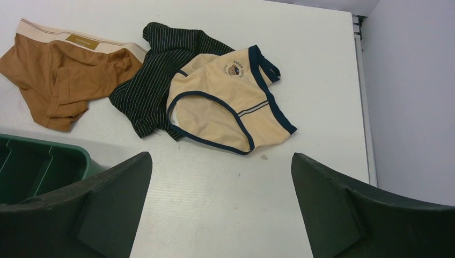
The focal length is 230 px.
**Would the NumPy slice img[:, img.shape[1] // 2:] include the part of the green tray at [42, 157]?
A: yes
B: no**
B

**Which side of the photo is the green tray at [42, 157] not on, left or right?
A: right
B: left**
A

